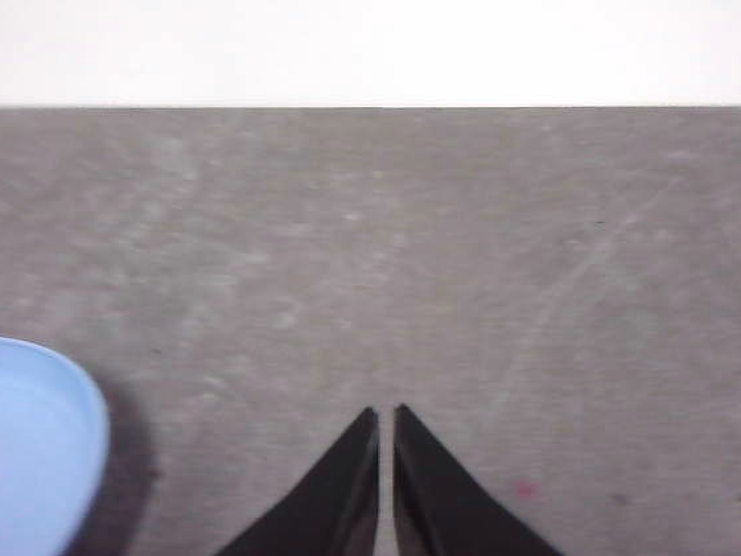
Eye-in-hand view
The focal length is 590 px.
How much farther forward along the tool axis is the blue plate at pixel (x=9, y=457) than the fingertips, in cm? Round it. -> 11
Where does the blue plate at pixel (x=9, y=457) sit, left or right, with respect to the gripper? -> left
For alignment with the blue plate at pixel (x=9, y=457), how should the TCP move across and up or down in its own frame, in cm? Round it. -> left 16 / down 9
